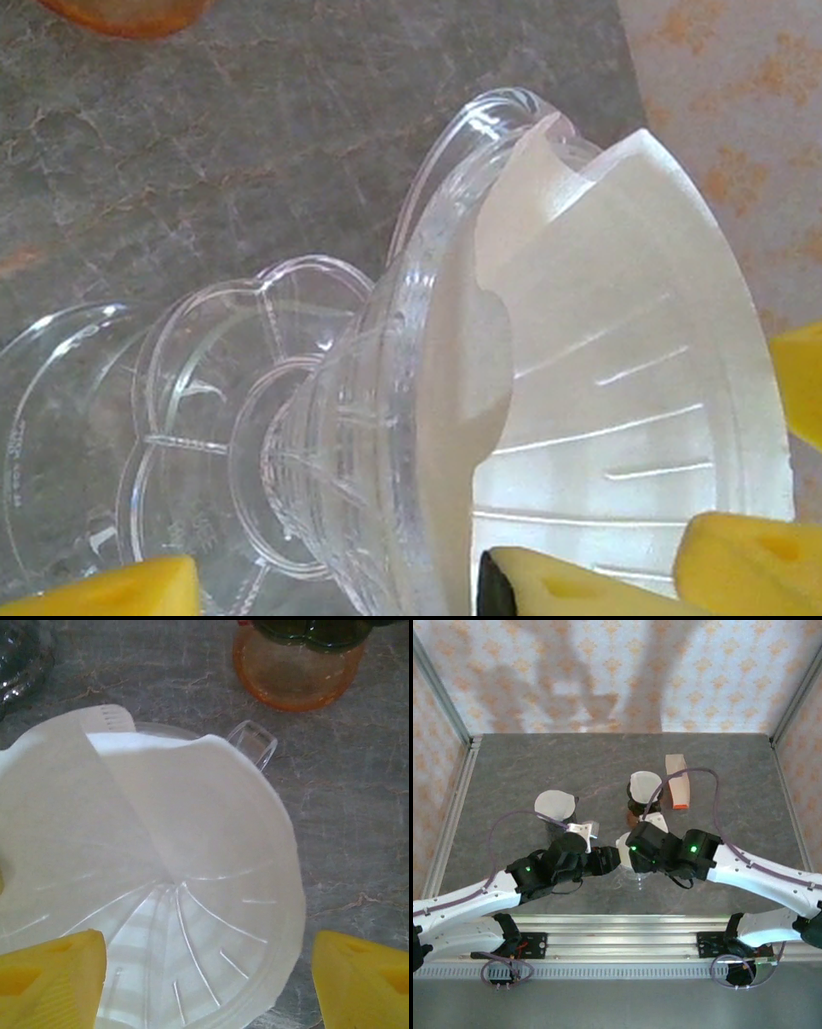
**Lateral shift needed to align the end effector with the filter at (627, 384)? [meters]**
0.061 to the right

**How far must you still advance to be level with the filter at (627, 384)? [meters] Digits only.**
0.068

